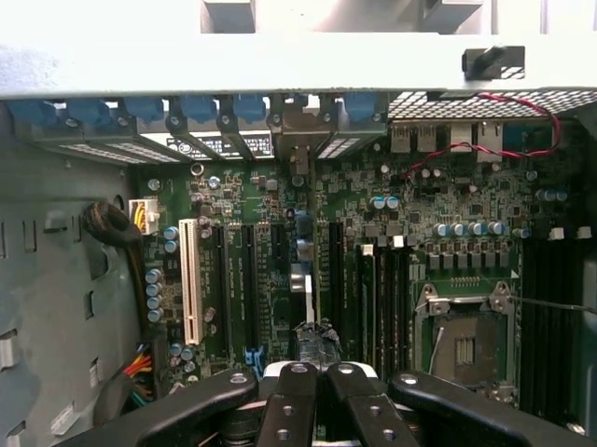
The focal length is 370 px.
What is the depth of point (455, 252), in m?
0.266
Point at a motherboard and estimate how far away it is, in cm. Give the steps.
Location: (390, 253)
Edges: (146, 264), (522, 266)
Size in pixels = √((522 − 146)² + (266 − 264)²) = 376 px
Real size ≈ 27.3 cm
Depth = focal length × real size ÷ size in pixels = 370 × 27.3 ÷ 376 = 26.9 cm
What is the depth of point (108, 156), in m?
0.199
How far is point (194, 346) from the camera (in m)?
0.264
